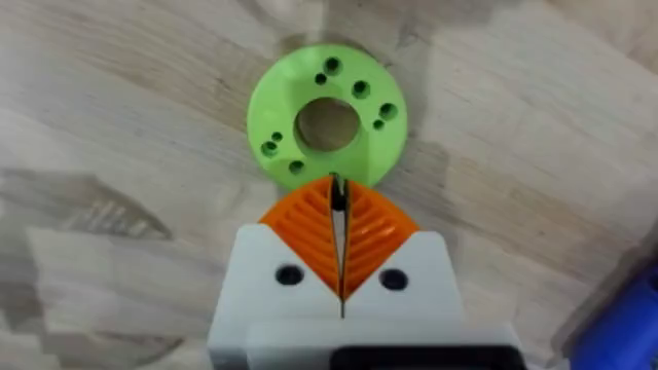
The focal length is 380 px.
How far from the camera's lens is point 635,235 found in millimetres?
276

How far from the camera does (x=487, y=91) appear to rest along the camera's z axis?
226mm

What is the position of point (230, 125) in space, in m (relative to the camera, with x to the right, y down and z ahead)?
(-0.062, -0.033, 0.228)

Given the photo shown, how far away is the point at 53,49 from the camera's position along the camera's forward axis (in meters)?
0.205

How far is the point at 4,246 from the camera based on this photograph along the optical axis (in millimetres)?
259

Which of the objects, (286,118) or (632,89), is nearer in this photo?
(286,118)

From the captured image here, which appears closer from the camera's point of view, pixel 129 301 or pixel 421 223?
pixel 421 223

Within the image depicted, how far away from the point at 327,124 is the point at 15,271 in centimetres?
24.9

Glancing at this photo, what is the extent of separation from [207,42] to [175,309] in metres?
0.201

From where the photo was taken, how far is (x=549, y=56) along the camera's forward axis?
218mm

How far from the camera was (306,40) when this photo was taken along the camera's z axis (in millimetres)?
209

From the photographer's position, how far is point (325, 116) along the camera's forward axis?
0.222m

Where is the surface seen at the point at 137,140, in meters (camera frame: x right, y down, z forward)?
(-0.120, -0.024, 0.230)

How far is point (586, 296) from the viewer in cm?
30.0

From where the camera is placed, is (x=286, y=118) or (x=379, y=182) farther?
(x=379, y=182)

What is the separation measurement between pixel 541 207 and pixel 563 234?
0.033m

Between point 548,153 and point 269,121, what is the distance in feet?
0.591

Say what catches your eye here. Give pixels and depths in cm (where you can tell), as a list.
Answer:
- thin dark screw [336, 198]
- lime-green disc [327, 118]: 22.3 cm
